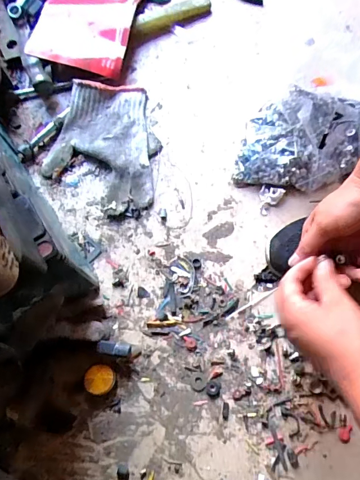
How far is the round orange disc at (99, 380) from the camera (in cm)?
45.9
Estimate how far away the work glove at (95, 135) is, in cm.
55.4
